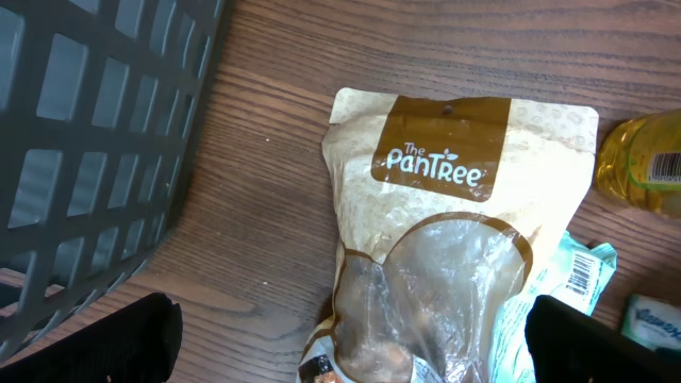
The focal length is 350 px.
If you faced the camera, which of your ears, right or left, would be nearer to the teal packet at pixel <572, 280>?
left

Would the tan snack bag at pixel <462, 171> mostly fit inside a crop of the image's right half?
yes

